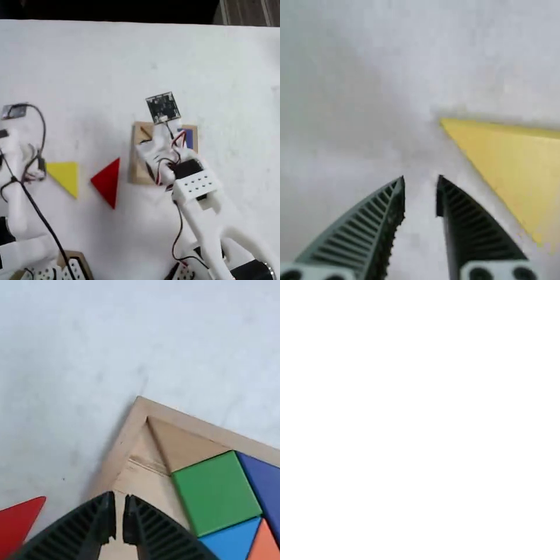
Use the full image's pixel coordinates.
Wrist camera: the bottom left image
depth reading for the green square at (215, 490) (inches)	6
